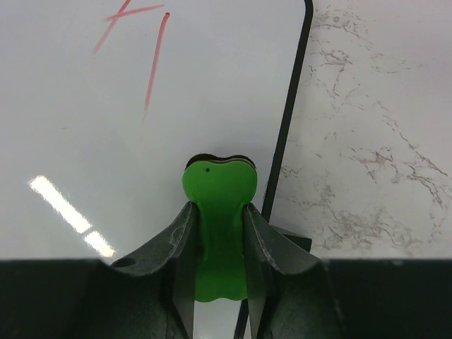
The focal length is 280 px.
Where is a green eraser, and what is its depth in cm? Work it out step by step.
Location: (219, 190)
Endpoints: (219, 157), (219, 298)
Span in pixels = 298 - 157 = 141 px
Actual span: about 7.2 cm
Distance from the camera = focal length * actual span / span in pixels = 280 * 7.2 / 141 = 14.3 cm
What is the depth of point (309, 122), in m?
0.19
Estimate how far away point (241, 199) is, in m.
0.14
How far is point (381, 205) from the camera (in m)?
0.16
